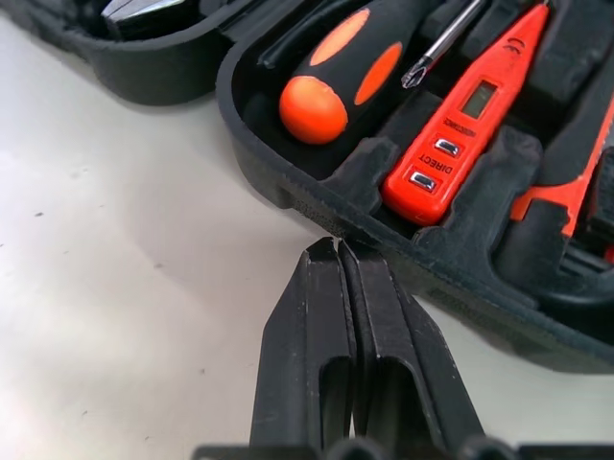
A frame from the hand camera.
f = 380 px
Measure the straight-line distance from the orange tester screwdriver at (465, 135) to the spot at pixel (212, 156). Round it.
3 inches
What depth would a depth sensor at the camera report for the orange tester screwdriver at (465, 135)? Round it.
4 inches
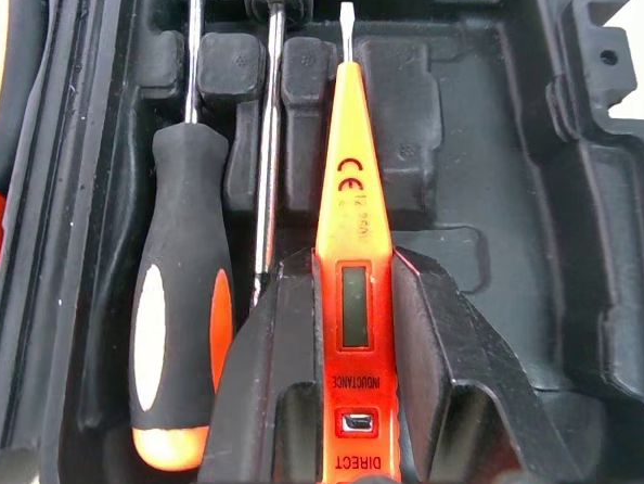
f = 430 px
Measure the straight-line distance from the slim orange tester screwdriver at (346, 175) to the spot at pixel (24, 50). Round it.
4 inches
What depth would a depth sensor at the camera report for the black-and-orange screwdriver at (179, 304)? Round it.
4 inches
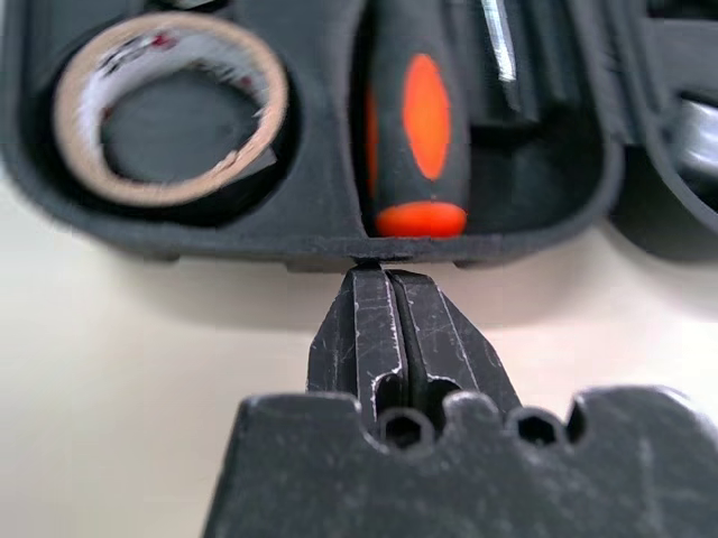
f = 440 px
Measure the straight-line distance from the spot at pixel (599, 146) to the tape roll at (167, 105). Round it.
4 inches
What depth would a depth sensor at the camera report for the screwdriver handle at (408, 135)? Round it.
4 inches
